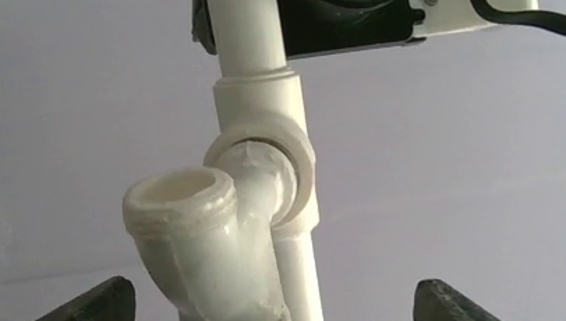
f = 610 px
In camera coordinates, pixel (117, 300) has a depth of 5 inches.
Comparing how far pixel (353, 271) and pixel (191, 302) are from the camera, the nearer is pixel (191, 302).
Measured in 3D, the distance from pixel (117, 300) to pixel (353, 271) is 24 inches.
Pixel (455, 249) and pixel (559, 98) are 9 inches apart.
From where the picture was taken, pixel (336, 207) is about 29 inches away.
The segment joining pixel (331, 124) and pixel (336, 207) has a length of 4 inches.
